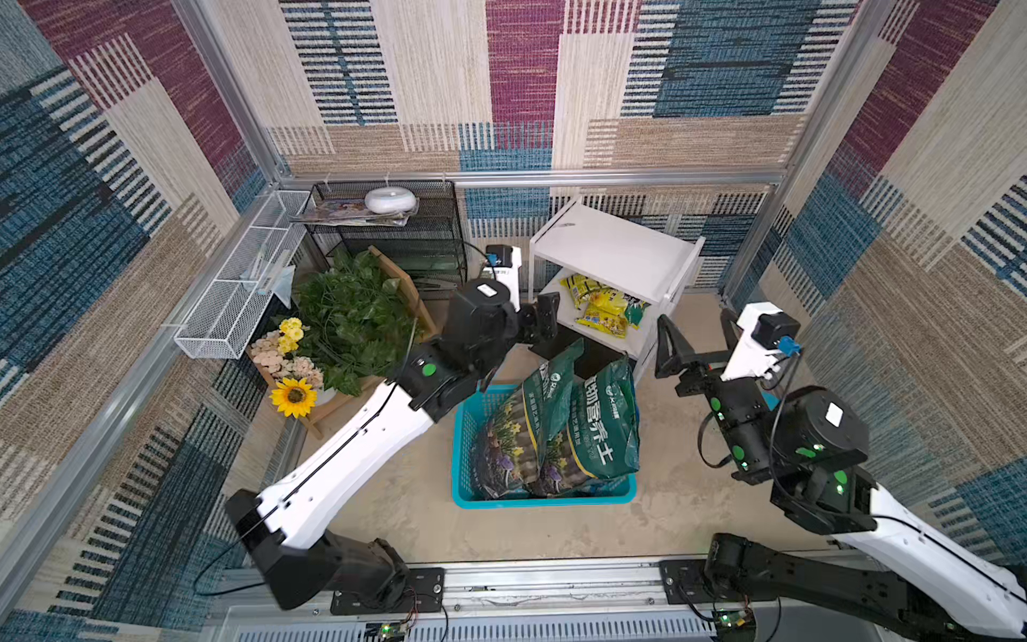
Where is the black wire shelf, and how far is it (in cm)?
(416, 224), 86.0 cm
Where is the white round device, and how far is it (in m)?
(382, 199), 0.905 m
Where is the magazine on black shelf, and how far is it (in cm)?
(350, 213), 90.6 cm
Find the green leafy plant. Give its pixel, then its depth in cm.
(354, 316), 85.8 cm
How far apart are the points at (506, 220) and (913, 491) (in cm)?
98.4
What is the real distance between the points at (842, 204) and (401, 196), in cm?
92.0
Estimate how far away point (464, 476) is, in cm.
81.0
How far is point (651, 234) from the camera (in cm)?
86.7
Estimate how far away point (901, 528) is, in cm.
41.6
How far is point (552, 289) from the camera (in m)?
1.007
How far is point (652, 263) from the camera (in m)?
0.803
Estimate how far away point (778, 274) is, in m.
1.027
